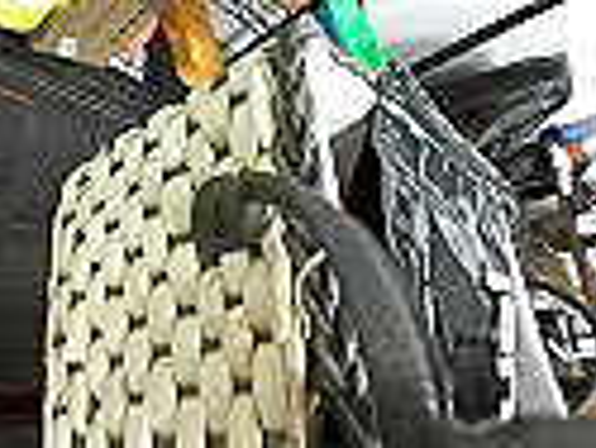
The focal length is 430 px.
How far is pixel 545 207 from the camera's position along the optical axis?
240.6 cm

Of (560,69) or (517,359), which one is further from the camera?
(560,69)

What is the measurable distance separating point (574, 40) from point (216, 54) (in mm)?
1053

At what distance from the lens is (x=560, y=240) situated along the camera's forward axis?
7.434 feet

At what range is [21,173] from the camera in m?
0.89

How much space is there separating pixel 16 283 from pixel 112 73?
0.60 meters

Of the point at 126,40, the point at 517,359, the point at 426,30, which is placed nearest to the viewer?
the point at 517,359

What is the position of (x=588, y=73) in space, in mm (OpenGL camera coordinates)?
(946, 489, -1449)

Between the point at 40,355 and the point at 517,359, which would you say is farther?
the point at 40,355

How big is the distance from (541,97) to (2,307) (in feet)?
4.00

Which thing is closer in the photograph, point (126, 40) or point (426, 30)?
point (126, 40)

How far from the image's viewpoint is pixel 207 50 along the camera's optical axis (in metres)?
1.01

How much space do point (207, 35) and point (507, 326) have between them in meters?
0.91

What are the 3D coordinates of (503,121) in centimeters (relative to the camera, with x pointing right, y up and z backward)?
(47.7, 23.9, -102.6)

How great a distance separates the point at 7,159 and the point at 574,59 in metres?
1.60

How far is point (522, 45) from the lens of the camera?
51.14 inches

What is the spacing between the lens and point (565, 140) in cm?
174.7

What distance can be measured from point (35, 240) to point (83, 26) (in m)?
0.45

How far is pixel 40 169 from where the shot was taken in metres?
0.92

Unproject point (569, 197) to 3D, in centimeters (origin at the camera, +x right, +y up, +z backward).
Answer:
(105.1, 10.1, -170.9)

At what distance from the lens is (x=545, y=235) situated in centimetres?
234.1

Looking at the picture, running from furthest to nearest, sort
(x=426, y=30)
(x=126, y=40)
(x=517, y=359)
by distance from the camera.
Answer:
1. (x=426, y=30)
2. (x=126, y=40)
3. (x=517, y=359)

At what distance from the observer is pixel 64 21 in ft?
2.30
